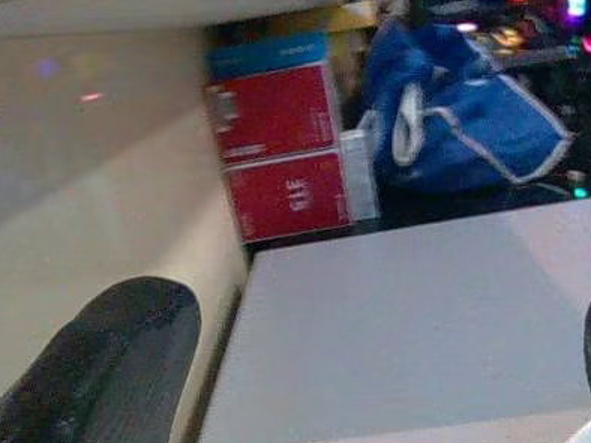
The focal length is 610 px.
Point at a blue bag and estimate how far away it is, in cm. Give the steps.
Pixel: (455, 125)
Edge pixels: (365, 102), (556, 119)
Span in pixels = sqrt((556 - 365)^2 + (119 - 102)^2) = 192 px
Real span: about 25.7 cm
Distance = focal length * real span / span in pixels = 610 * 25.7 / 192 = 81.7 cm
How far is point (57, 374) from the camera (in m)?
0.068
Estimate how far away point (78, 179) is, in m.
0.366
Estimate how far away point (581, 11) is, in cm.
111.2
